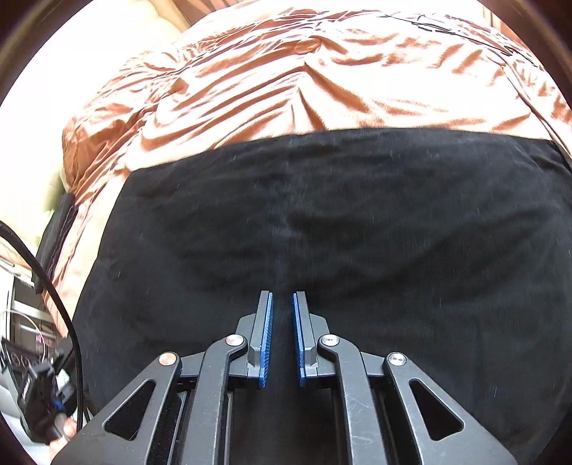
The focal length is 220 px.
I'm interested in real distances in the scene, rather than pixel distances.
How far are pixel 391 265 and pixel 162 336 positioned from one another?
0.476 feet

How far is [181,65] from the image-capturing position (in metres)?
0.500

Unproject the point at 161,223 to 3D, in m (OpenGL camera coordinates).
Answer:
(-0.096, 0.016, -0.161)

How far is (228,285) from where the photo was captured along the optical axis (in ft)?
0.433

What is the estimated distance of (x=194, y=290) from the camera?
134 millimetres

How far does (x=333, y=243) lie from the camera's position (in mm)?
125

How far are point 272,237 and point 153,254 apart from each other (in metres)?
0.094

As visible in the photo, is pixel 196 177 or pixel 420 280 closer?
pixel 420 280

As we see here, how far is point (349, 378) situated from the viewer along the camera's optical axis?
5.8 centimetres

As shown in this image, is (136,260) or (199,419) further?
(136,260)

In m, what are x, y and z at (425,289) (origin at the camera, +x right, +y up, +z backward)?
(0.076, -0.025, -0.103)

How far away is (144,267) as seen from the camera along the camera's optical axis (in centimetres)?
15.0

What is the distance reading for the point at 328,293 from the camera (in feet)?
0.395

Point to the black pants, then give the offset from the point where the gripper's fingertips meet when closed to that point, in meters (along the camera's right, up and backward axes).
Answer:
[321, 222], offset (0.020, 0.048, 0.003)

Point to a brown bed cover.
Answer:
(286, 71)

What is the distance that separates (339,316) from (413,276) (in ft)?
0.150

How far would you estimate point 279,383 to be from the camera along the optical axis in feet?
0.339

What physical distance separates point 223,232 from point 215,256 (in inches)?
0.62

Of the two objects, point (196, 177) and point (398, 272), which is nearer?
point (398, 272)
